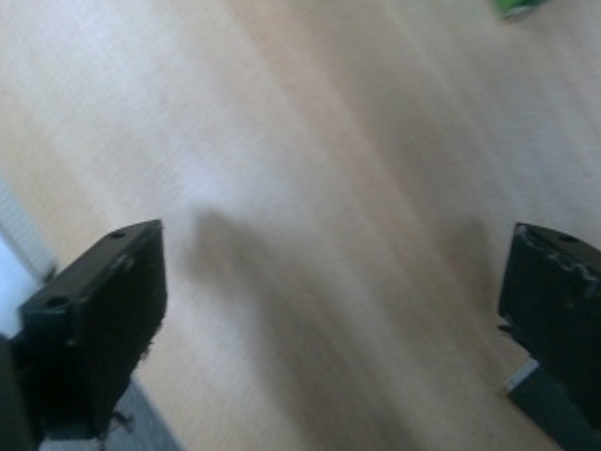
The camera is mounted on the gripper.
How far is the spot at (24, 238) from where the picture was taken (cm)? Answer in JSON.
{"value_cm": 18.8}
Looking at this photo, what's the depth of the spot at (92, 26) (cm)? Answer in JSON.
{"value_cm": 11.2}
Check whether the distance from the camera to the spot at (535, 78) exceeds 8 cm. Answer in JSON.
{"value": true}
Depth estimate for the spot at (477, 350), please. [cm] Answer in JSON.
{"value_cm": 11.1}
